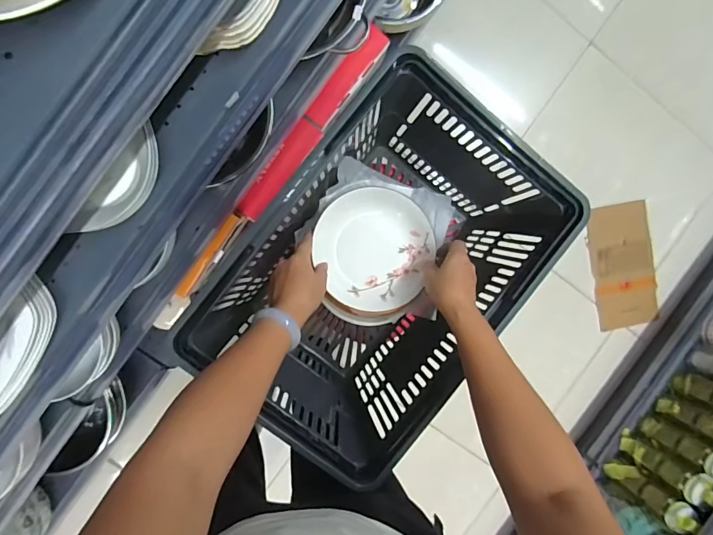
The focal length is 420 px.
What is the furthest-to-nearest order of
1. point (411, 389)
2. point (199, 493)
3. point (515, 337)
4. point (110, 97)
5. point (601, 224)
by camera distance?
1. point (515, 337)
2. point (601, 224)
3. point (411, 389)
4. point (199, 493)
5. point (110, 97)

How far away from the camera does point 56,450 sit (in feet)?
2.45

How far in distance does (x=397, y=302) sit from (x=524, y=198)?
229mm

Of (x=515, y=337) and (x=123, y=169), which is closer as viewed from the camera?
(x=123, y=169)

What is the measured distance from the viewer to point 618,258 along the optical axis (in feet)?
4.01

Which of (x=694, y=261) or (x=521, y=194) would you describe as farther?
(x=694, y=261)

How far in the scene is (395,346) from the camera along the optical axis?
71.1cm

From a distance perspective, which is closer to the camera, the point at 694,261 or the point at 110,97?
the point at 110,97

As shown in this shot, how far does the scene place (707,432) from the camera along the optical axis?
985mm

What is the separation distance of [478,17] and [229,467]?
8.644 feet

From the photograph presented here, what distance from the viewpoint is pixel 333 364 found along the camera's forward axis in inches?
29.42

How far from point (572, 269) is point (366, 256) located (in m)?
0.94

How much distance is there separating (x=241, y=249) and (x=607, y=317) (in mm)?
1171

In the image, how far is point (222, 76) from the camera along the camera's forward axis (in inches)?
19.41

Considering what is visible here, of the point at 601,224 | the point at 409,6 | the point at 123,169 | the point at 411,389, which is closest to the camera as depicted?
the point at 123,169

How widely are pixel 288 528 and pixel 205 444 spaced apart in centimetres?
13.7

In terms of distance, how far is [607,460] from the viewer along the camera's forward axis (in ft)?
3.73

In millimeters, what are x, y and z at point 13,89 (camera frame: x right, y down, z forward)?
(-208, -108, 256)

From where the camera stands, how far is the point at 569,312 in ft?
4.32

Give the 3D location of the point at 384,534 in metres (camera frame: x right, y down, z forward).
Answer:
(0.028, 0.273, 0.432)

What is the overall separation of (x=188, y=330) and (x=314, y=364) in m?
0.27

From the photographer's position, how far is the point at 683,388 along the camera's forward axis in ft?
3.67

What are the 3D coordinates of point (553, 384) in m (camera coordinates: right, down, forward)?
(0.632, 0.374, 1.351)
